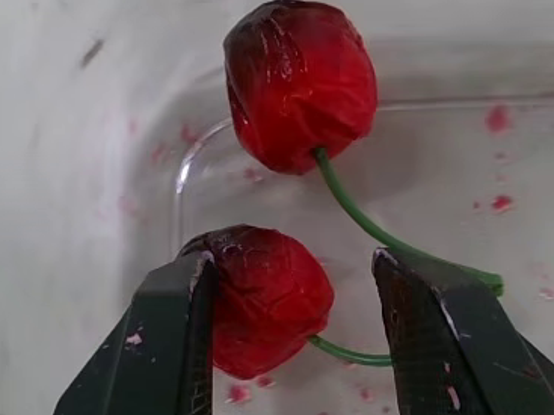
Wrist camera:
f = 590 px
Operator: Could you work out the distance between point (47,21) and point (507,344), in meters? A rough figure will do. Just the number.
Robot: 0.12
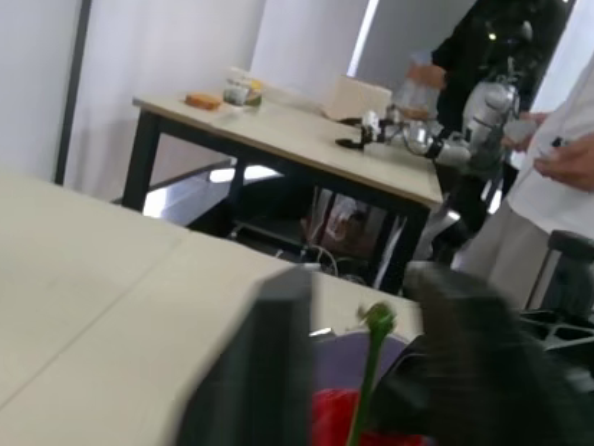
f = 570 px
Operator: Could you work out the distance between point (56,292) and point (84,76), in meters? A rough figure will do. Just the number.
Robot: 0.92
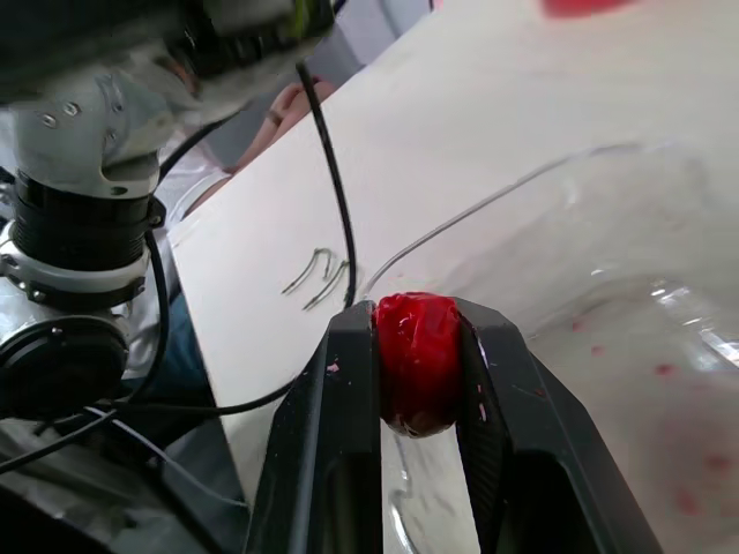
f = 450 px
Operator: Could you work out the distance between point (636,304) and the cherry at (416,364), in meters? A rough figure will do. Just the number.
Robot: 0.18
